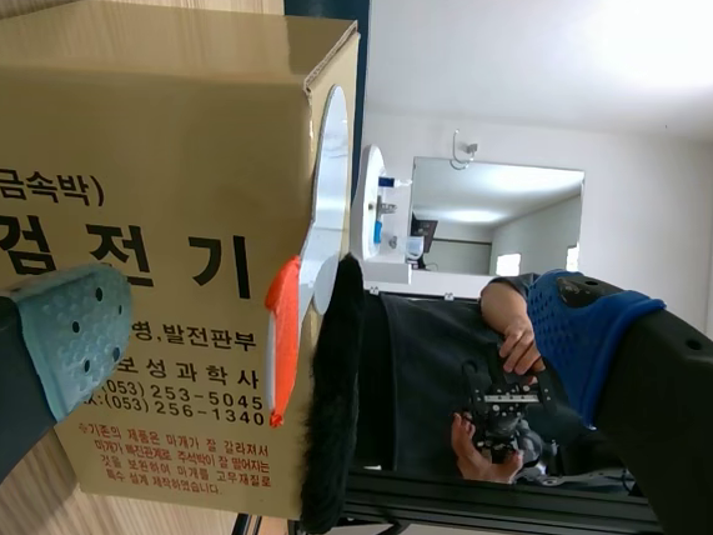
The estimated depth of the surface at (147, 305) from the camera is 0.15 metres.
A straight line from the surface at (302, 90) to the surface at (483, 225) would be 3.33 metres long.
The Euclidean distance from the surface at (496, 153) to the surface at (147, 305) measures 2.73 metres.
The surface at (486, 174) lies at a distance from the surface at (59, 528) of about 2.77 metres.
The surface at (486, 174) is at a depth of 2.76 metres.
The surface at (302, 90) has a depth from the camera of 0.11 metres.
